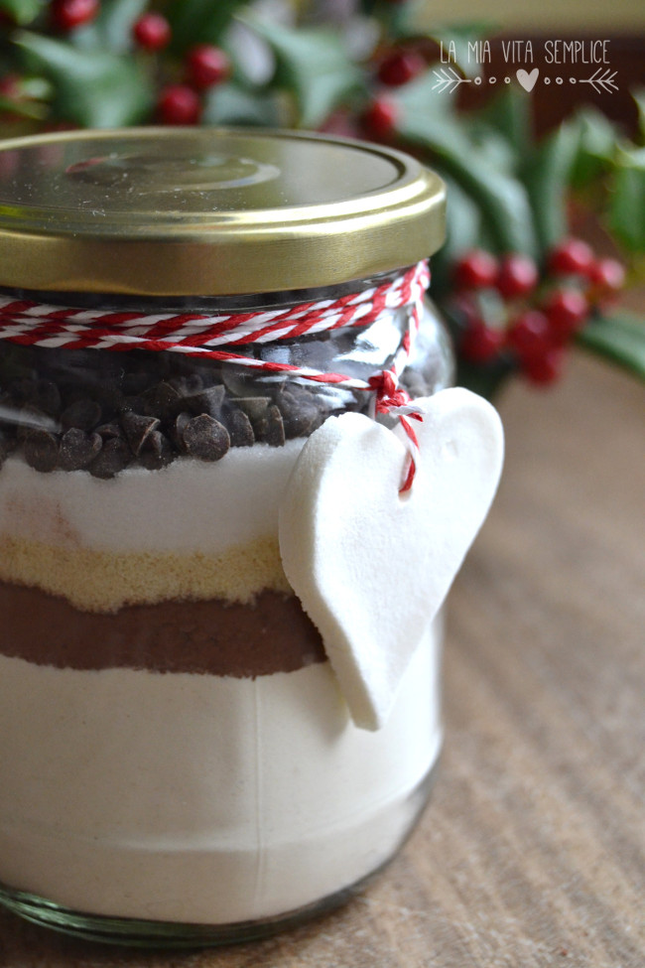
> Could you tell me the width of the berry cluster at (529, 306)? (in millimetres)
36
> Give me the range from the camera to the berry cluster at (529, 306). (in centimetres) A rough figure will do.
32
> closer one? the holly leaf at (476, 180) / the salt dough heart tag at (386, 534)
salt dough heart tag
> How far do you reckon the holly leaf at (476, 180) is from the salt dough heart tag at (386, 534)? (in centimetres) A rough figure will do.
11
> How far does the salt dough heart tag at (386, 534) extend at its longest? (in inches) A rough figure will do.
2
